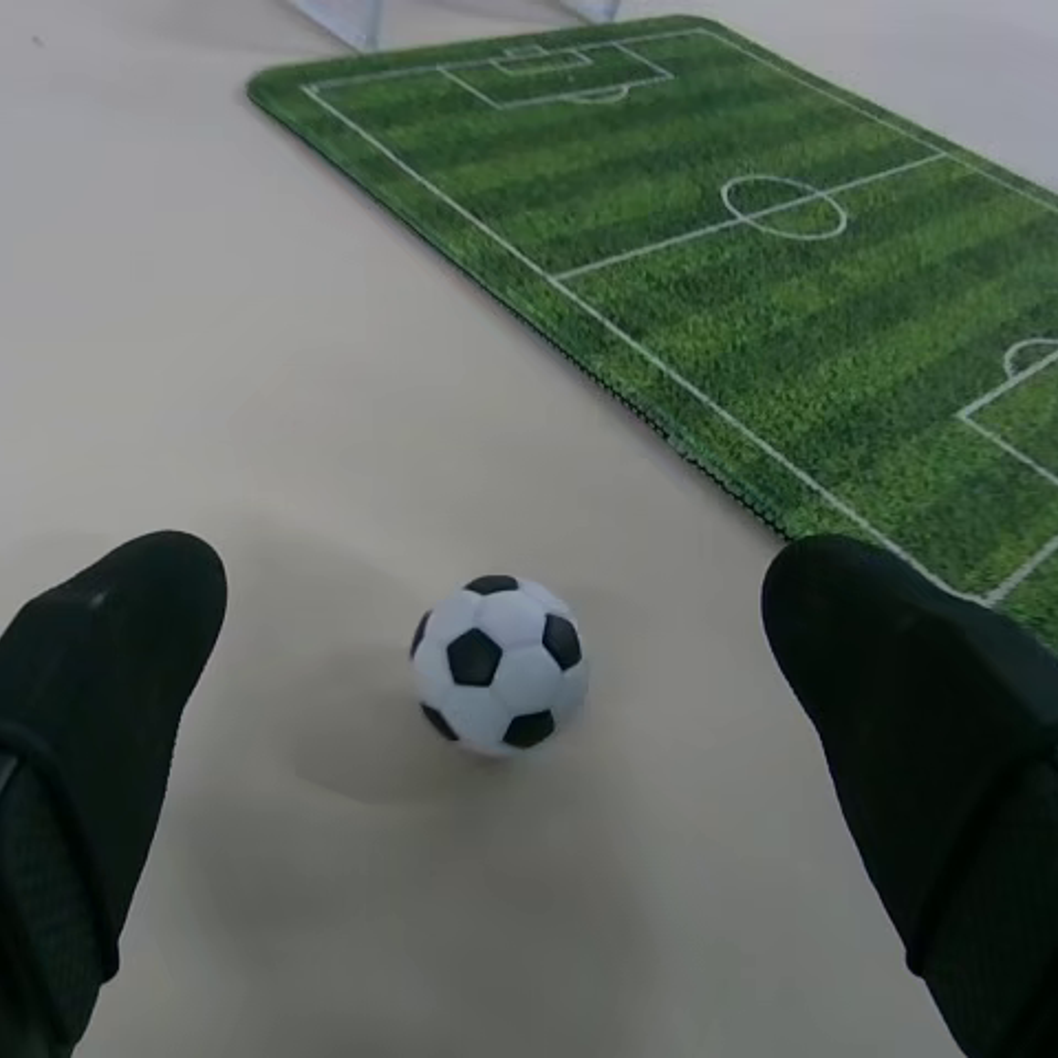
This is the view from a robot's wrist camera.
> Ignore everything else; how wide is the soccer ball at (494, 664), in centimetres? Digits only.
2
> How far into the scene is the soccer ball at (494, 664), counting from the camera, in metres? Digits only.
0.11
